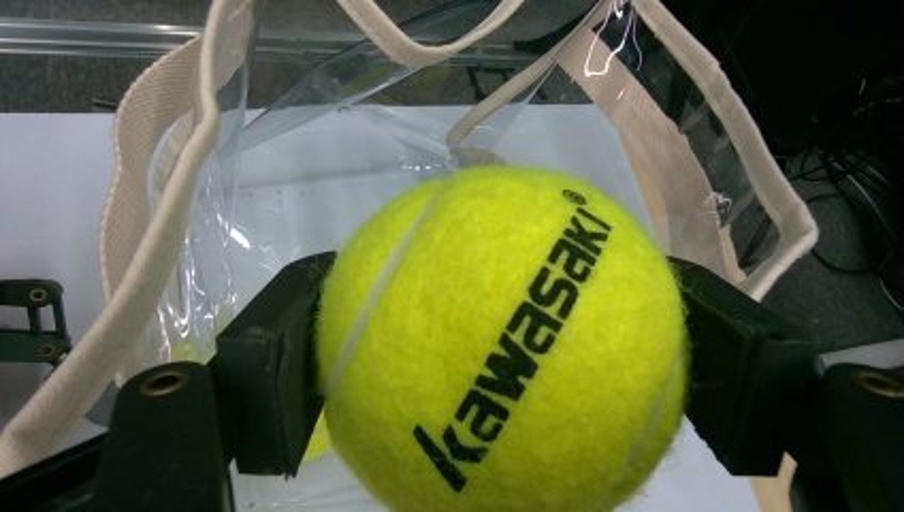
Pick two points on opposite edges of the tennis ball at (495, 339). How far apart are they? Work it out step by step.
Real size: about 5.8 cm
Edge pixels: (318, 339), (685, 339)
Size in pixels = 685 - 318 = 367 px
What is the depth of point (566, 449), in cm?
6.4
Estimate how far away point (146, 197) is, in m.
0.151
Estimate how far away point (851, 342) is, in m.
1.232
